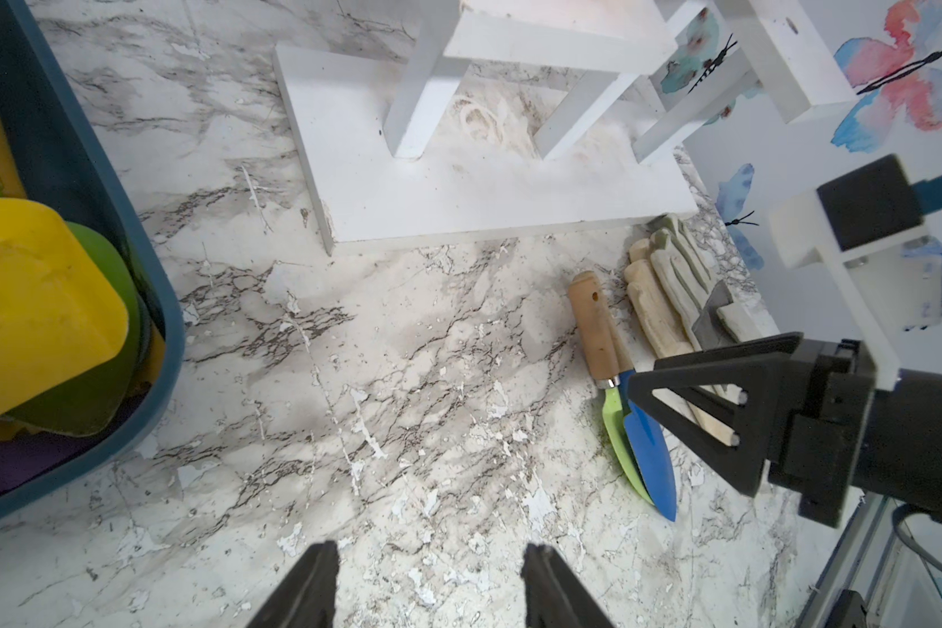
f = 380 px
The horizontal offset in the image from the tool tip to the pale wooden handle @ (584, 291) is 0.131 m to the right.
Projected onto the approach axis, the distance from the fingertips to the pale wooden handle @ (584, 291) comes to 0.245 m.
